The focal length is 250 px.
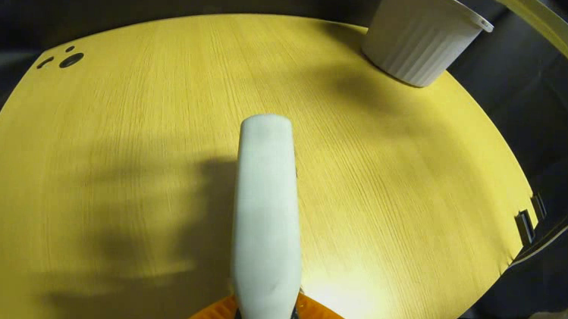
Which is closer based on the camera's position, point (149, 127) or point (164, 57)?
point (149, 127)

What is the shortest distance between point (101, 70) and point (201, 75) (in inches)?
6.00

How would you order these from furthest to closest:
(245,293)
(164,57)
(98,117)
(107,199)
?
(164,57)
(98,117)
(107,199)
(245,293)

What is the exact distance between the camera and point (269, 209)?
11.4cm

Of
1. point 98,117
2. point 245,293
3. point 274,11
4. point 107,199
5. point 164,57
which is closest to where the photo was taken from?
point 245,293

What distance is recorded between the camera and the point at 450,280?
0.20 metres

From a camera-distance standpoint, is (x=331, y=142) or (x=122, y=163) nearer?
(x=122, y=163)

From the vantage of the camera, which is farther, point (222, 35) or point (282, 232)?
point (222, 35)

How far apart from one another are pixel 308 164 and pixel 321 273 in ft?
0.37

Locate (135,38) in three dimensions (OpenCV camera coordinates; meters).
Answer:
(-0.232, -0.236, 0.295)

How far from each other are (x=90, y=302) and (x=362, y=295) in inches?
9.09

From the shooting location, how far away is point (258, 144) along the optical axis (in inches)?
5.35

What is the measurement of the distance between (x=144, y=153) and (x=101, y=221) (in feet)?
0.26

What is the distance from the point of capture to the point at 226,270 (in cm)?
16.0

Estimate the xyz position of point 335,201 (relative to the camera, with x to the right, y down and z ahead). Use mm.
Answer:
(48, 43, 216)

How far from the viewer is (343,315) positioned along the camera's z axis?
0.16 m

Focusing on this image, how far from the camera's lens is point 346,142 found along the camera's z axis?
0.842 feet

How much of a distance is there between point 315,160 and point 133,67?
0.879 ft

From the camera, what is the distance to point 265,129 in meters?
0.14

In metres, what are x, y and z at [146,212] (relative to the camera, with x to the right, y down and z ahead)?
(-0.111, 0.047, 0.169)

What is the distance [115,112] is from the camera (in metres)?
0.21

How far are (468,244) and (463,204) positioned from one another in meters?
0.06

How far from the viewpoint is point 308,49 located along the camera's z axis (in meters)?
0.35
